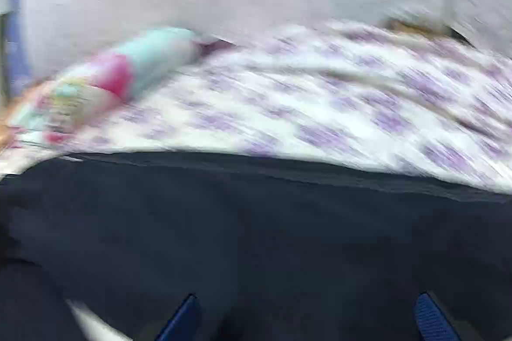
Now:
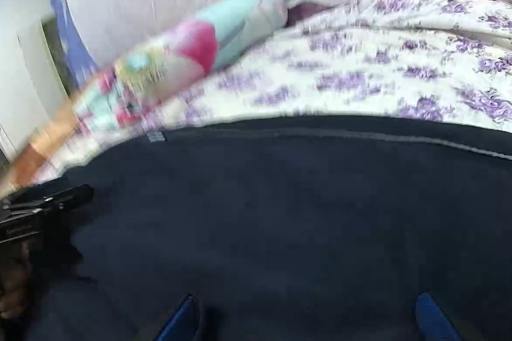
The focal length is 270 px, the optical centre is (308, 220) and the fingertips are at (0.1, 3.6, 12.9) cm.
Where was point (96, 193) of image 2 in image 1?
[32, 201]
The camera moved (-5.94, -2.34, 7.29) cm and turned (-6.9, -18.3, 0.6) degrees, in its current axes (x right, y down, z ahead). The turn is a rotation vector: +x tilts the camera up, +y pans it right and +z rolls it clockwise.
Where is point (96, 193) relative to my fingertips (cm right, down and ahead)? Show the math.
Same point in image 1: (32, 201)
Lens distortion: too large to triangulate
Depth ≈ 20.3 cm
Right of the camera ≈ -20.8 cm
Down from the camera ≈ -2.7 cm
From the fingertips = (right, down, depth) − fingertips = (-20.8, -2.7, 20.3) − (0.1, 3.6, 12.9) = (-20.9, -6.3, 7.4) cm
Between the fingers? no
